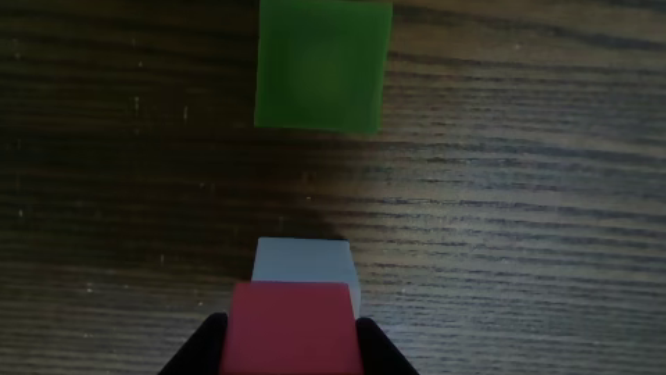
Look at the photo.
Euclidean the pale grey-white cube seen at column 305, row 261–the red cube seen at column 293, row 328:
3.4 cm.
camera depth of the spot at pixel column 609, row 168:
13.2 cm.
the spot at pixel column 493, row 75 distance to camera:
12.1 cm.
depth at the green cube seen at column 322, row 63:
9.0 cm.
the pale grey-white cube seen at column 305, row 261 camera range:
12.0 cm.
